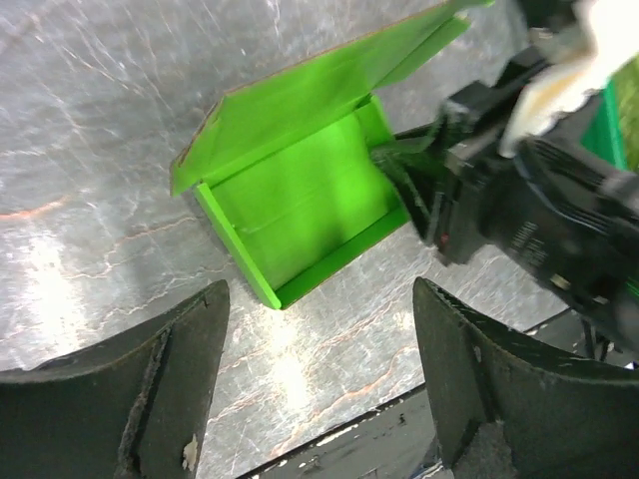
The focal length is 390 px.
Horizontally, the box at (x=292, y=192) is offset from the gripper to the left.
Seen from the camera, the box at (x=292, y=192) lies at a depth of 246 mm.
